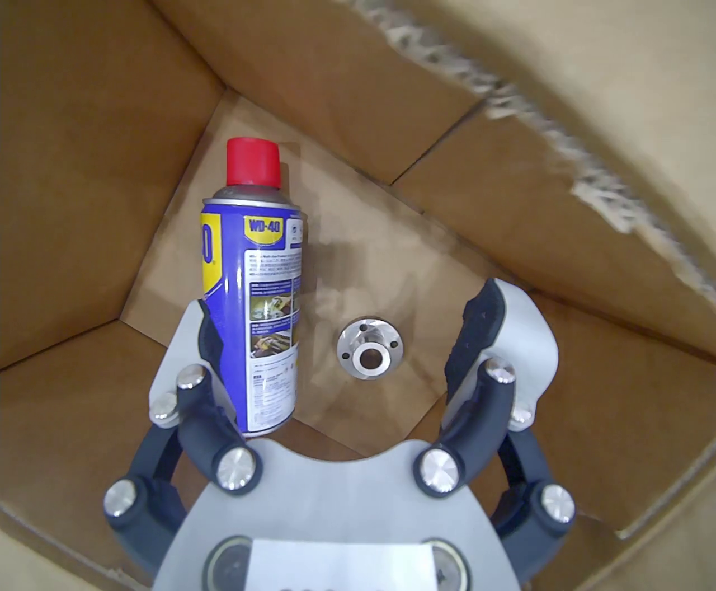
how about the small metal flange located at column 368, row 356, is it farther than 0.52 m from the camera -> No.
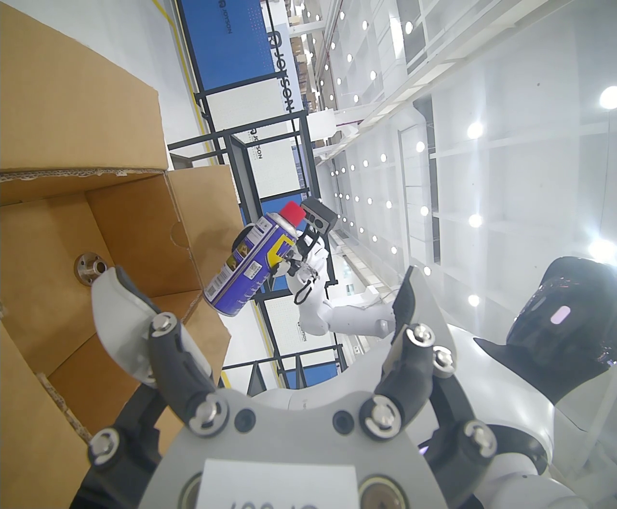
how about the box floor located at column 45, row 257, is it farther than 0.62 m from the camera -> No.
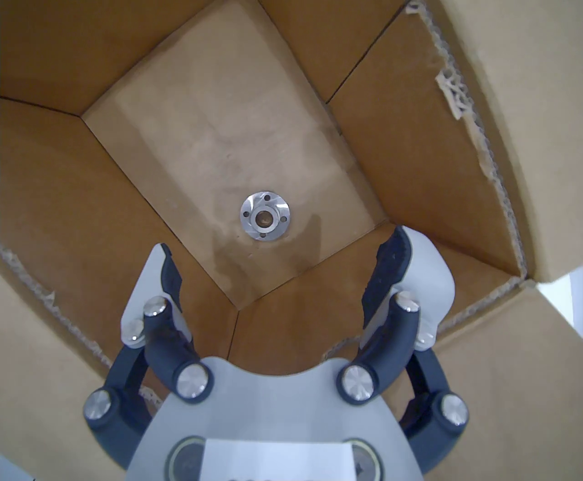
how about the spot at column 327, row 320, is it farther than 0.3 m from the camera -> No.
